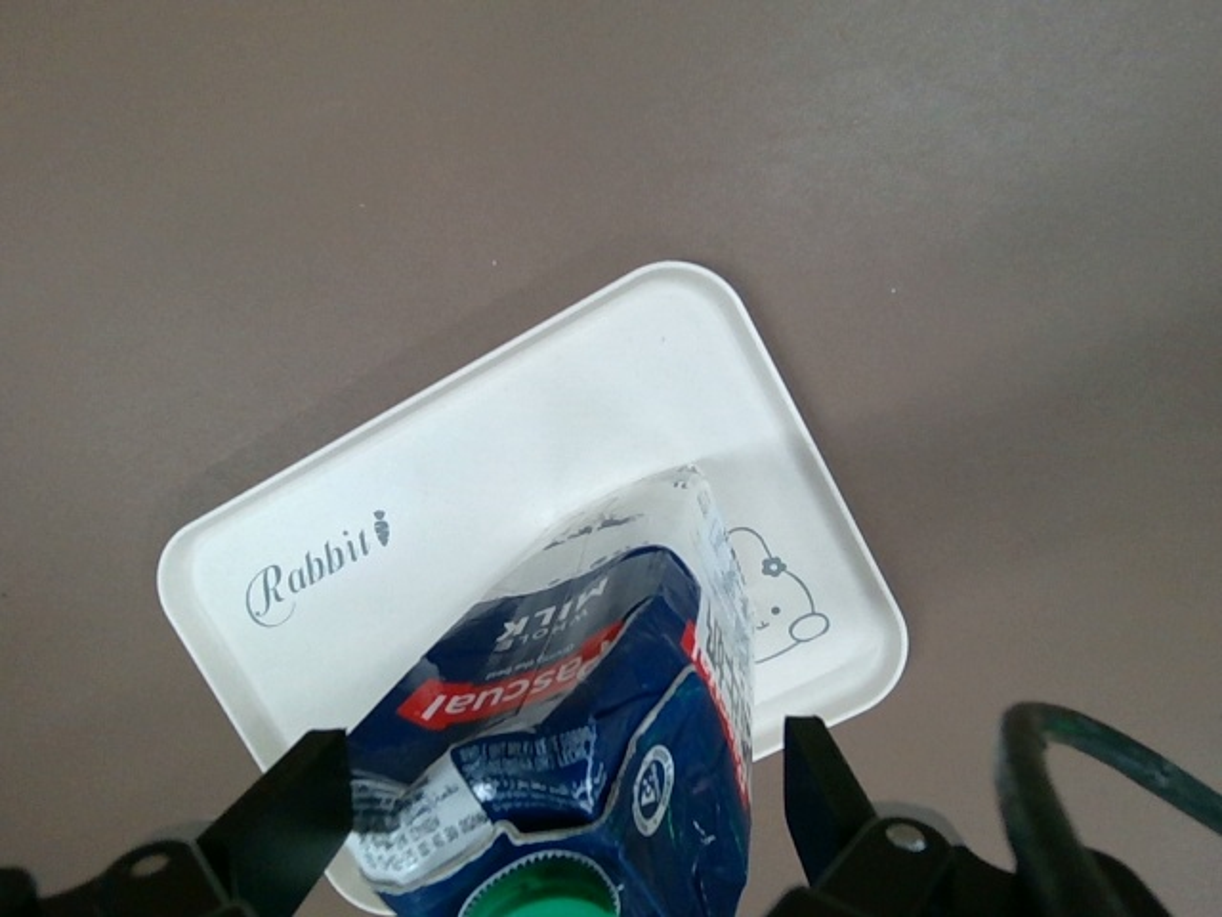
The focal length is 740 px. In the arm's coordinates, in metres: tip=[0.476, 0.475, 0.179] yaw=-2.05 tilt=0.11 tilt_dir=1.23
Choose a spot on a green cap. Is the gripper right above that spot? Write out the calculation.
Green cap: at (554, 883)
Spot straight below the gripper: (567, 730)
Offset right in the image: about 0.006 m
Offset up in the image: about -0.003 m
Image right, in the arm's axes = (cos(yaw), sin(yaw)) = (cos(-2.05), sin(-2.05)) = (-0.461, -0.887)
Image up, in the arm's axes = (-sin(yaw), cos(yaw)) = (0.887, -0.461)
Move = offset right * image right + offset up * image up = 0.006 * (-0.461, -0.887) + (-0.003) * (0.887, -0.461) = (-0.005, -0.004) m
Goal = tip + move = (0.476, 0.475) + (-0.005, -0.004) = (0.471, 0.471) m
Distance to move = sqrt((-0.005)^2 + (-0.004)^2) = 0.006 m
Lined up (within 0.02 m)? 0.006 < 0.02, so yes
